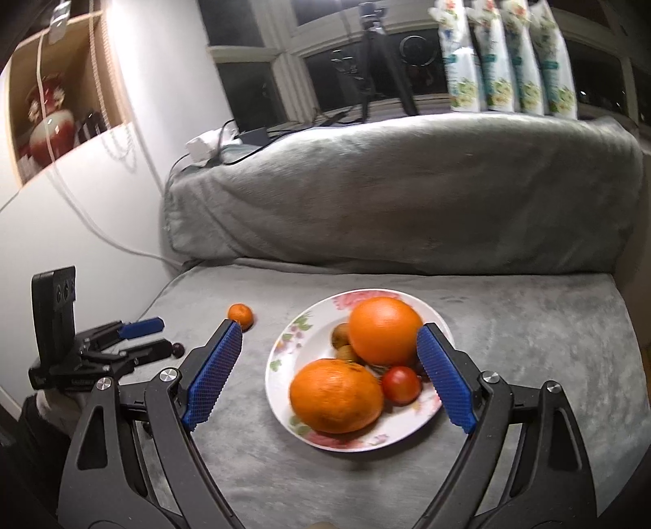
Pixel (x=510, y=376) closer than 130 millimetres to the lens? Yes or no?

No

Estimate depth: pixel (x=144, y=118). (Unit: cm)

Approximately 39.5 centimetres

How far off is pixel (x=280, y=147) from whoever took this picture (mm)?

Approximately 310 millimetres

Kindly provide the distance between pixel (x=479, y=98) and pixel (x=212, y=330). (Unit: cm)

Approximately 56.1 centimetres

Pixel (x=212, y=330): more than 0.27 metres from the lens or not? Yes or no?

Yes

